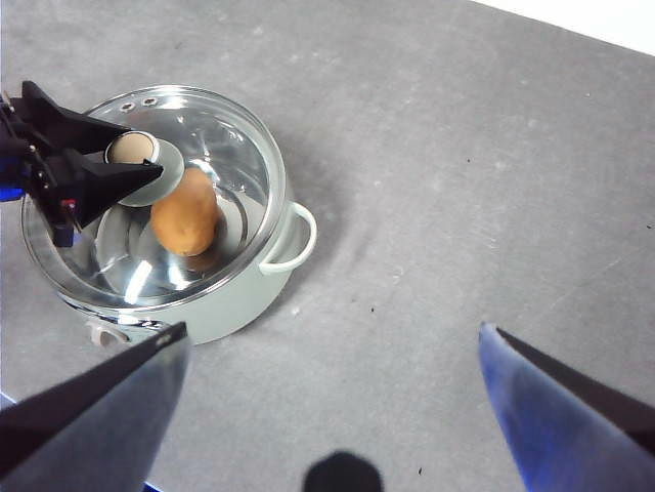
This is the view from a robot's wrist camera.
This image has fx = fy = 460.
Report the depth value at the spot at pixel (91, 112). Tell me briefly.
Answer: I'd say 44.5 centimetres.
Could you estimate how far the spot at pixel (116, 346) is from the camera? Tell me briefly.
Answer: That's 50.3 centimetres.
The spot at pixel (456, 402) is how far from the camera? Tell me briefly.
Answer: The spot at pixel (456, 402) sits about 47.4 centimetres away.
